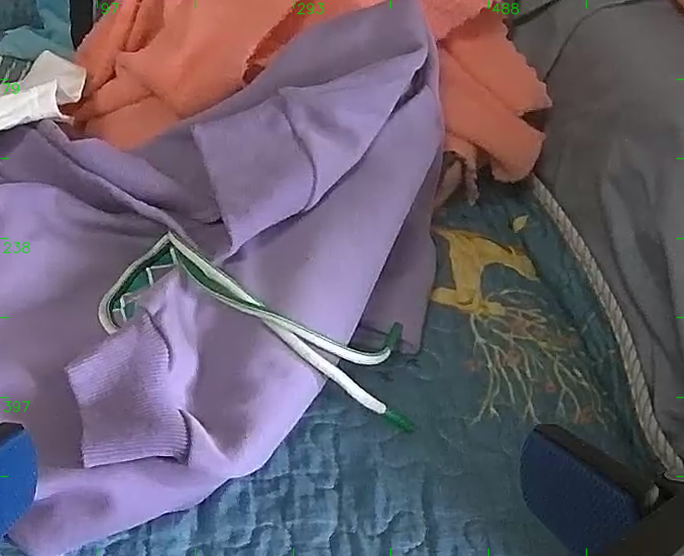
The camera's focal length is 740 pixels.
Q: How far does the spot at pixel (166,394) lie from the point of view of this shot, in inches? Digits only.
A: 14.2
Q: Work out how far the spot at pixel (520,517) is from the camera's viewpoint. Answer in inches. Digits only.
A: 15.5
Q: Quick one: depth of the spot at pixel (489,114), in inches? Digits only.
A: 21.2
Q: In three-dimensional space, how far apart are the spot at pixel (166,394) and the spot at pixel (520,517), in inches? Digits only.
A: 8.0
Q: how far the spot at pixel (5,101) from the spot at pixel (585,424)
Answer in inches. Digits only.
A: 17.0
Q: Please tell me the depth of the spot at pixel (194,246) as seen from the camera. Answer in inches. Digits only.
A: 16.3
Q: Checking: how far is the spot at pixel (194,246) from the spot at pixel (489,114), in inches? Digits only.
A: 9.8
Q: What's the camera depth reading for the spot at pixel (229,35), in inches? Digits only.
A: 19.7
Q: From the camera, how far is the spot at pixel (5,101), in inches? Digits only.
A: 18.0
